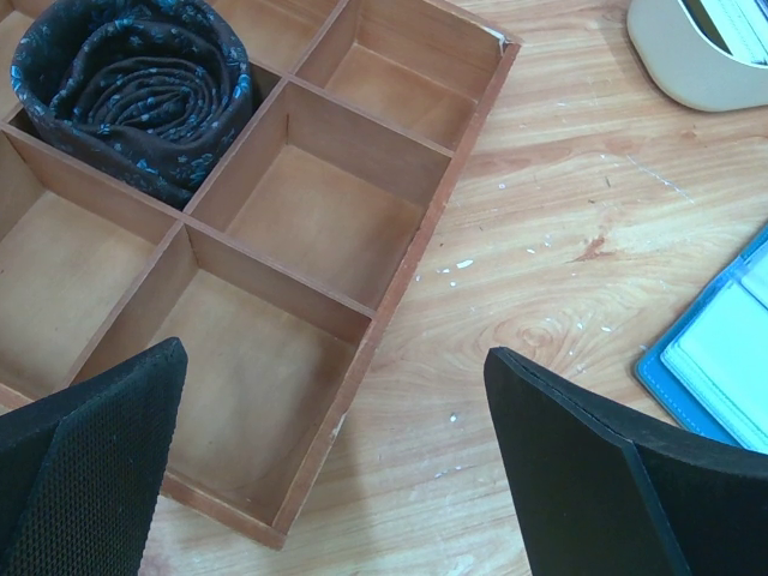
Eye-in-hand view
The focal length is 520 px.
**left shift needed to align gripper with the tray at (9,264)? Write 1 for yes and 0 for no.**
1

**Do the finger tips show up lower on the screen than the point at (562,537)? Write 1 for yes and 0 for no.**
0.

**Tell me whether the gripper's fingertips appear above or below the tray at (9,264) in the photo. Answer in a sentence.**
The gripper's fingertips appear below the tray at (9,264) in the photo.

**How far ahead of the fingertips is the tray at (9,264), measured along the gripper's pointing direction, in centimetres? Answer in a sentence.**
The forward offset of the tray at (9,264) from the gripper's fingertips along the gripper's axis is 7.3cm.

